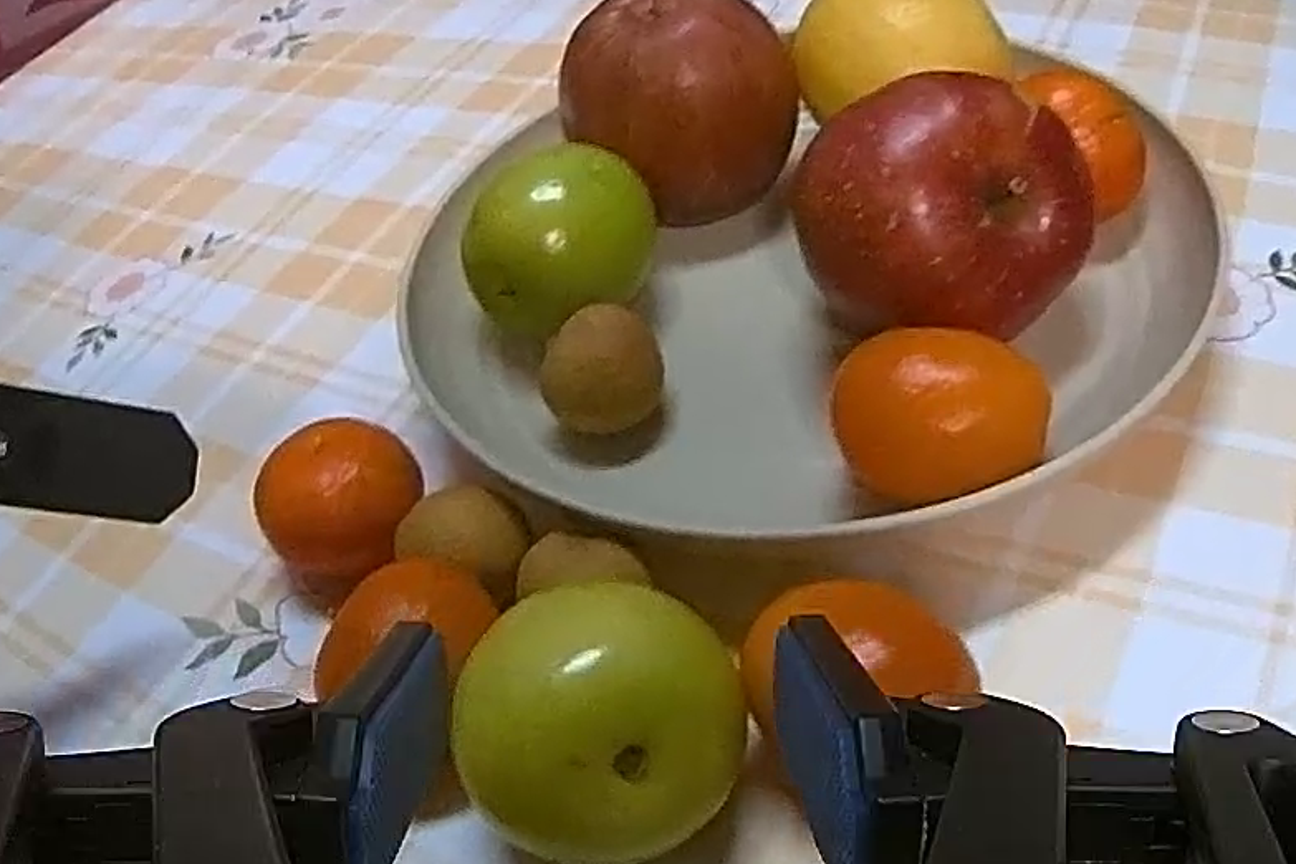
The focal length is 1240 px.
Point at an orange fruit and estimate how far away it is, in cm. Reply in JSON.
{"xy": [937, 412], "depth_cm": 22.3}
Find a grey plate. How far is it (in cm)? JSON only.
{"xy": [735, 465], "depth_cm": 26.3}
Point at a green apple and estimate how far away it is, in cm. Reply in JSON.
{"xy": [598, 727], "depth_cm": 17.9}
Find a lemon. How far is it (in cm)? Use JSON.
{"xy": [892, 17], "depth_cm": 30.0}
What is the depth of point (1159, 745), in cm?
19.2
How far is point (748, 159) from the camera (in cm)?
30.7
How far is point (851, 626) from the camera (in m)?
0.192
